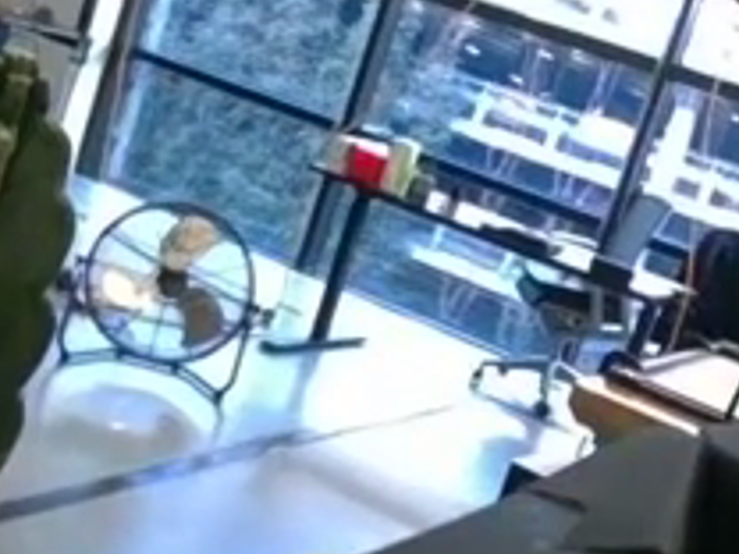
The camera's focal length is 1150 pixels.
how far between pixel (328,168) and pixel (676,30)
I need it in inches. 63.4 in
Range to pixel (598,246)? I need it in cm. 490.0 cm
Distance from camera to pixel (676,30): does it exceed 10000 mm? no
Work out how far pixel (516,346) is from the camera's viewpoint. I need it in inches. 198.5 in
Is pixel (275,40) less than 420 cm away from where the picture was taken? no
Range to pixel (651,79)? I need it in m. 4.856 m
